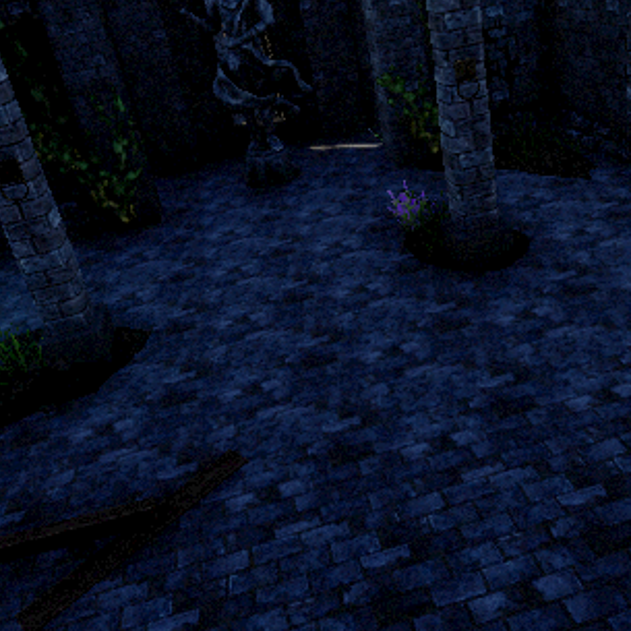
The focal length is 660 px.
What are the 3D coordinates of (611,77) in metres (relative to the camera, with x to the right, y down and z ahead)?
(4.78, -3.86, 10.14)

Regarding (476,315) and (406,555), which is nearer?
(406,555)

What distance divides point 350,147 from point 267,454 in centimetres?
921

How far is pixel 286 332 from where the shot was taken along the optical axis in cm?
777

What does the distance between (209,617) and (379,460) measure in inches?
69.2

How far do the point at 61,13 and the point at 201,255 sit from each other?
4.38 metres

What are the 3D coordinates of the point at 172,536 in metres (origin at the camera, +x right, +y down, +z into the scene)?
(-1.10, 1.69, 5.44)

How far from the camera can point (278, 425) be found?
20.8ft

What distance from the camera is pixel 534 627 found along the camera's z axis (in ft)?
13.8

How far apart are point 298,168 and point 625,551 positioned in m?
9.78

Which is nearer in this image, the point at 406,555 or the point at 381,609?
the point at 381,609

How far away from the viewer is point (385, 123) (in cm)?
1201

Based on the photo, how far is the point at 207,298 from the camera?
8.89 meters

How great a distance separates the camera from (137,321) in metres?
8.72

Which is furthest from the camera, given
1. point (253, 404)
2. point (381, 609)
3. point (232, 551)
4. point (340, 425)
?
point (253, 404)

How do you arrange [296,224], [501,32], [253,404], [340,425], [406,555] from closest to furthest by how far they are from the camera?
[406,555], [340,425], [253,404], [296,224], [501,32]

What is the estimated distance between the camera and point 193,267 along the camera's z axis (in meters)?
9.87

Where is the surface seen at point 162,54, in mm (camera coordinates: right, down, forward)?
(-3158, -5418, 13250)

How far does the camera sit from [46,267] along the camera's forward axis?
7.29 metres

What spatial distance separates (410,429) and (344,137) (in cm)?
1004

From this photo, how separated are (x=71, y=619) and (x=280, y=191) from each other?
8.53m

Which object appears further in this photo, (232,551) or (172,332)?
(172,332)

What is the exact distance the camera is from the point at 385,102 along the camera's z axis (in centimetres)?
1159
